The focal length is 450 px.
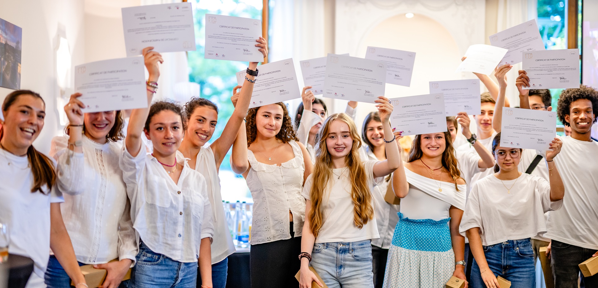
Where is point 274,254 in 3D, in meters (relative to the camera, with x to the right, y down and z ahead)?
(-0.13, 0.59, 2.43)

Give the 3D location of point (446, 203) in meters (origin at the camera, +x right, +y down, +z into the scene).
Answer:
(0.81, 0.33, 2.50)

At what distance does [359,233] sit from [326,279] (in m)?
0.28

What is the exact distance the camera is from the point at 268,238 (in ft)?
7.96

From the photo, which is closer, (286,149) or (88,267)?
(88,267)

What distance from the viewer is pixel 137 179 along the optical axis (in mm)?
1804

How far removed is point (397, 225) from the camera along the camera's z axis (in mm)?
2573

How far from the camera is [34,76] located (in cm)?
359

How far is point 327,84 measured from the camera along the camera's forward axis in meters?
2.46

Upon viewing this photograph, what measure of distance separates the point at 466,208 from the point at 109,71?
1.94 metres

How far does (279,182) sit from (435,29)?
12.8 ft

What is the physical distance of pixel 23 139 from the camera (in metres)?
1.56

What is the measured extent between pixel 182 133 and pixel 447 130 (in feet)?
4.74

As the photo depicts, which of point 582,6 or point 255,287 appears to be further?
point 582,6

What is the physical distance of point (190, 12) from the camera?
1896mm

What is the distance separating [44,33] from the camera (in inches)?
150

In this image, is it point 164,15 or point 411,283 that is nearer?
point 164,15

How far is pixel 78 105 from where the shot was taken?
5.44 ft

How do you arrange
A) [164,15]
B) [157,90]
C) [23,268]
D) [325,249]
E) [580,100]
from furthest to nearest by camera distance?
[157,90] → [580,100] → [325,249] → [164,15] → [23,268]

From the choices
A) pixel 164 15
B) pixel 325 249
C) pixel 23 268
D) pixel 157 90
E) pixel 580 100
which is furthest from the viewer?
pixel 157 90

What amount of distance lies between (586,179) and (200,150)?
2.21 meters

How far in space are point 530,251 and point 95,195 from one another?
2.13 m

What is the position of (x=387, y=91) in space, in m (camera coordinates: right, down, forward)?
(1.07, -0.63, 5.46)
